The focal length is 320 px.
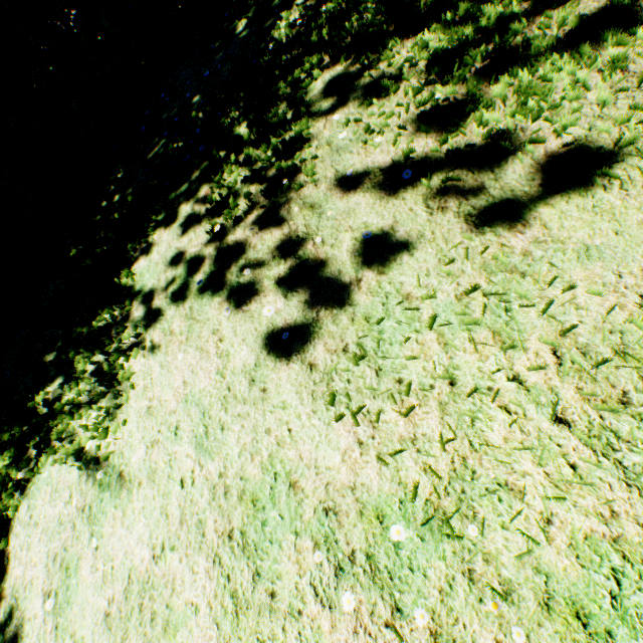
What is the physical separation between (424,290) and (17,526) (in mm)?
5001

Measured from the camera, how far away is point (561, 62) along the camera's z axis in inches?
90.3

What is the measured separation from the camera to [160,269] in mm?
4016

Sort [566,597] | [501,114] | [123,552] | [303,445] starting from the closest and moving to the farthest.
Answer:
[566,597], [303,445], [501,114], [123,552]

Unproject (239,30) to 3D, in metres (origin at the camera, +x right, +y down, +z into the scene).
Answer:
(-1.42, -5.06, 5.59)

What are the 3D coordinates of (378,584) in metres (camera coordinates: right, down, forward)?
(0.30, 1.40, 1.71)

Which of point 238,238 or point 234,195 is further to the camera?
point 234,195

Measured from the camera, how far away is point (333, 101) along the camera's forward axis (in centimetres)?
341

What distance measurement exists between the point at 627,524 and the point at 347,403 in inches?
56.4

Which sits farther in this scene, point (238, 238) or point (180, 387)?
point (238, 238)

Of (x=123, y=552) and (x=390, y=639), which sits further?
(x=123, y=552)

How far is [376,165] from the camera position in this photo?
2816 mm

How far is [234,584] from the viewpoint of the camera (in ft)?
6.78

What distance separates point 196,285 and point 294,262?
49.9 inches

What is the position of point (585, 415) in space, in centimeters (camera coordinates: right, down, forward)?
(130, 46, 159)

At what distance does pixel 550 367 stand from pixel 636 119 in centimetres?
166

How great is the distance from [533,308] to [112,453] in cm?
382

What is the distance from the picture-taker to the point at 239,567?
6.86ft

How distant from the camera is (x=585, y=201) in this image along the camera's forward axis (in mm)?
1968

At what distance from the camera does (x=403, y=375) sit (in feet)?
6.87

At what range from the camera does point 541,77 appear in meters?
2.36

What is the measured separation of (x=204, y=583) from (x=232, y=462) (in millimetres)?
761

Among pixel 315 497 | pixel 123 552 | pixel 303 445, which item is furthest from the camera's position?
pixel 123 552
